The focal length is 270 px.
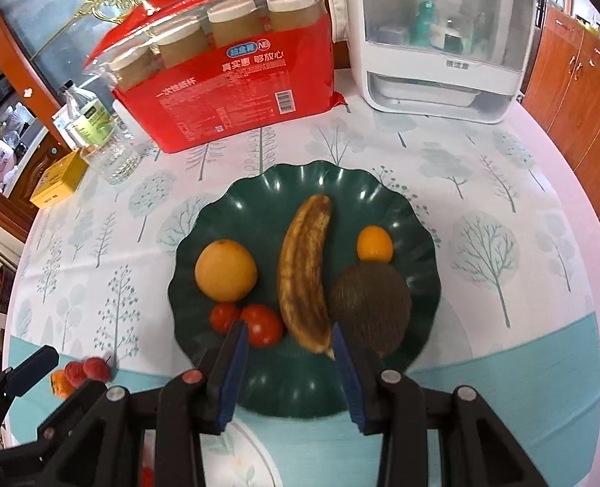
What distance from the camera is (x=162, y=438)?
0.149 ft

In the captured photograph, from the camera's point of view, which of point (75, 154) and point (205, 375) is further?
point (75, 154)

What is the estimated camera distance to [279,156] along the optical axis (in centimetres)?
32.1

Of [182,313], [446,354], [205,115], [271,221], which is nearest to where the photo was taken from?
[446,354]

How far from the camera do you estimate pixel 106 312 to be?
0.830 ft

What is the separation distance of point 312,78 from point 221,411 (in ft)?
1.157

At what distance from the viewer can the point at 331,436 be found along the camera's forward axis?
0.558ft

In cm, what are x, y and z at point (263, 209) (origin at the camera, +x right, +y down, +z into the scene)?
(-3.7, -3.5, 26.9)

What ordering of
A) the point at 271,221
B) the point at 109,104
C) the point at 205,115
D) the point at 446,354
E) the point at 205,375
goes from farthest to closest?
1. the point at 109,104
2. the point at 205,115
3. the point at 271,221
4. the point at 446,354
5. the point at 205,375

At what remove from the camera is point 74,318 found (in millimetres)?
256

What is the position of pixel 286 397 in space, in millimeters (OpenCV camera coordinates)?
(-9, 117, 176)

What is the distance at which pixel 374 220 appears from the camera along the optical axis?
0.794 ft

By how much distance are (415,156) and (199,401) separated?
0.323 meters

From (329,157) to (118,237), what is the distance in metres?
0.305

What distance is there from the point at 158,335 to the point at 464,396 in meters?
0.267

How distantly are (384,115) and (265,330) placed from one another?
32.5 centimetres

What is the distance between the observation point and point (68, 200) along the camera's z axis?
0.391 meters

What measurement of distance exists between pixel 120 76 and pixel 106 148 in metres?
0.166

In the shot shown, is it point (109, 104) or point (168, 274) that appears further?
point (109, 104)

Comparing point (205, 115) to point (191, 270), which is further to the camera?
point (205, 115)

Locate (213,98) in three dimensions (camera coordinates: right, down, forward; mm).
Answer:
(-108, -189, 288)

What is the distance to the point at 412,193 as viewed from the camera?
265 mm

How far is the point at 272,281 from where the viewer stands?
0.771 ft
